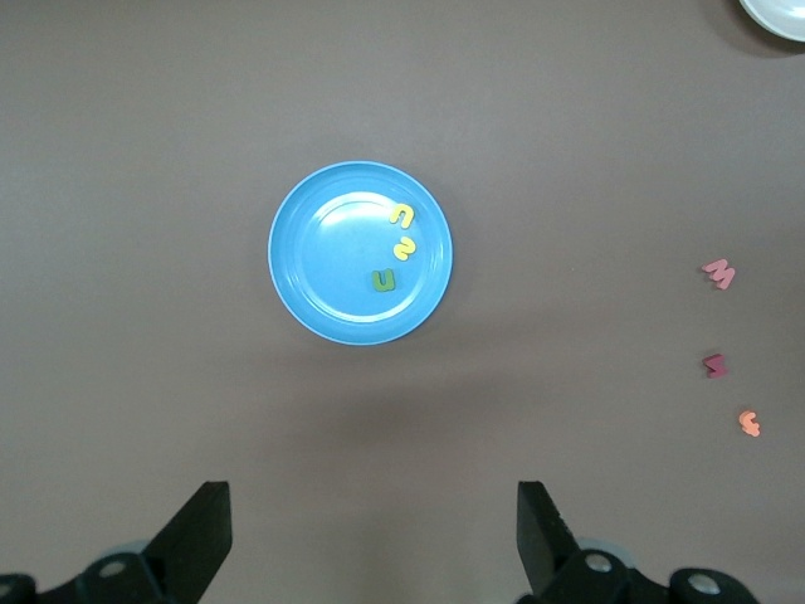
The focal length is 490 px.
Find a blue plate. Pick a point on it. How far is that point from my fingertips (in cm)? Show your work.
Where the fingertips would meet: pixel (375, 491), depth: about 16.4 cm
Blue plate: pixel (359, 239), depth: about 53.9 cm
Forward = object depth - fingertip depth = 53.9 - 16.4 = 37.5 cm
Right of the fingertips: about -4.2 cm
Down from the fingertips: about -13.7 cm
Total distance = sqrt(forward^2 + right^2 + down^2) = sqrt(37.5^2 + (-4.2)^2 + (-13.7)^2) = 40.1 cm
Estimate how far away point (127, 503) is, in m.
0.591
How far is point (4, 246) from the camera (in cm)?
54.2
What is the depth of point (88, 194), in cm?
53.5
